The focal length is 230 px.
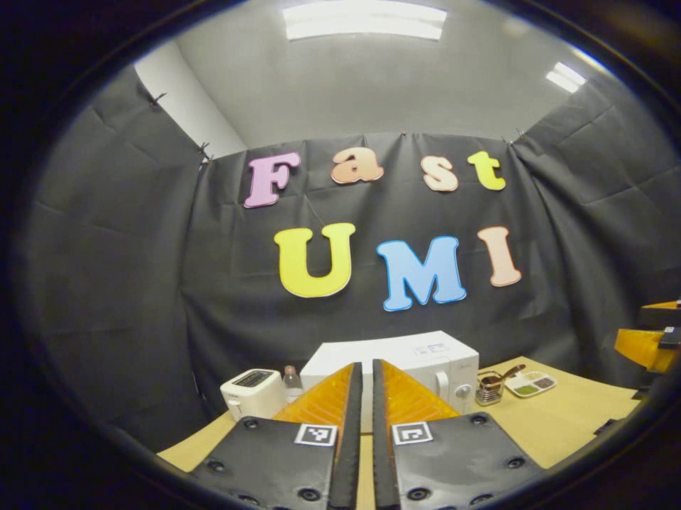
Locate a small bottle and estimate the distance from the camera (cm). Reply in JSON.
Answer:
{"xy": [291, 381], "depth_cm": 58.1}

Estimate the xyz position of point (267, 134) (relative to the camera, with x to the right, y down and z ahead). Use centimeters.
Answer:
(-96.0, -171.8, 239.9)

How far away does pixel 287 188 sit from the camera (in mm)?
1075

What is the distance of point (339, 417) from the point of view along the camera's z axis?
0.249 feet

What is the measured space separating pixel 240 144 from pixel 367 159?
2.236 m

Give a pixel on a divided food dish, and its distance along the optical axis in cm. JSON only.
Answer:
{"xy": [528, 384], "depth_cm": 43.9}

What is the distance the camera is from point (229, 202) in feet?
3.505

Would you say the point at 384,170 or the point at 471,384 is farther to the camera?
the point at 384,170

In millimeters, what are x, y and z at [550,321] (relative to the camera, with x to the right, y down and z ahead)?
(1001, 365, 695)

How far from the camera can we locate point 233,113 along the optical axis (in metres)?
1.941

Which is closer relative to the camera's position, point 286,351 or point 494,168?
point 286,351

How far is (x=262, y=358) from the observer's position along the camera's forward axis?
32.98 inches

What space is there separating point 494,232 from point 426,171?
483 millimetres

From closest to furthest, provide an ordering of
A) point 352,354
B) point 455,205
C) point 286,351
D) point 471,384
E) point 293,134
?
1. point 471,384
2. point 352,354
3. point 286,351
4. point 455,205
5. point 293,134

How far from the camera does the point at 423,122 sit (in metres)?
2.049

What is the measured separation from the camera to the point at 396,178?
101.5 cm

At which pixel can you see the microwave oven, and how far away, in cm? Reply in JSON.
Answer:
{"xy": [406, 354], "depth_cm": 51.8}

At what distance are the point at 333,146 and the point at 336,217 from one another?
529mm

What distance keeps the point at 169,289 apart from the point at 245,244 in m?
0.450

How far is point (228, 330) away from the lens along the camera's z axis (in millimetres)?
863
